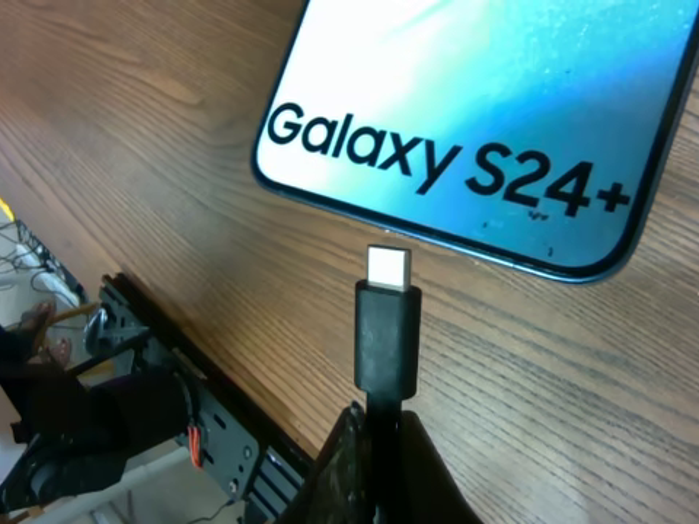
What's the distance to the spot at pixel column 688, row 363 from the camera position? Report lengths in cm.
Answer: about 21.4 centimeters
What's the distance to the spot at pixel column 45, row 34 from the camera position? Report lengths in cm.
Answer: about 54.1 centimeters
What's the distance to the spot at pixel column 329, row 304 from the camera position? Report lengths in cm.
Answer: about 34.5 centimeters
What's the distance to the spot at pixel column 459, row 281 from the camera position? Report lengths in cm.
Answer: about 28.2 centimeters
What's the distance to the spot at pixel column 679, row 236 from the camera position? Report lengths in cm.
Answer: about 21.0 centimeters
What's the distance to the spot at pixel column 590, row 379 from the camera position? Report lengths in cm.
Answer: about 24.3 centimeters
